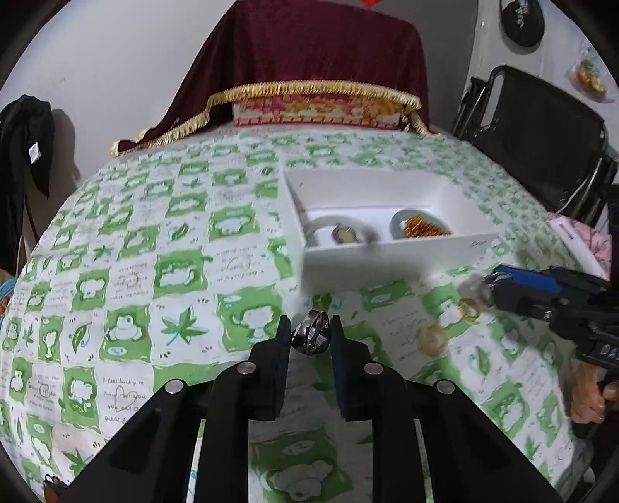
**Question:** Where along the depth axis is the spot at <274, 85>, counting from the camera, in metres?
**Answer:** 0.378 m

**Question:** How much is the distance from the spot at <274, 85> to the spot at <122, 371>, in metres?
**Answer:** 0.511 m

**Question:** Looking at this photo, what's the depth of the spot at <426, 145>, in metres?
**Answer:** 0.436 m

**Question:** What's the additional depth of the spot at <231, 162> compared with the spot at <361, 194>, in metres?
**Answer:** 0.070 m

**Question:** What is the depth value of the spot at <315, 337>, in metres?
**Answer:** 0.116 m

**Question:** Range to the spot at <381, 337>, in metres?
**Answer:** 0.142 m

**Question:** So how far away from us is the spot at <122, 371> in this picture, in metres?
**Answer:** 0.101 m

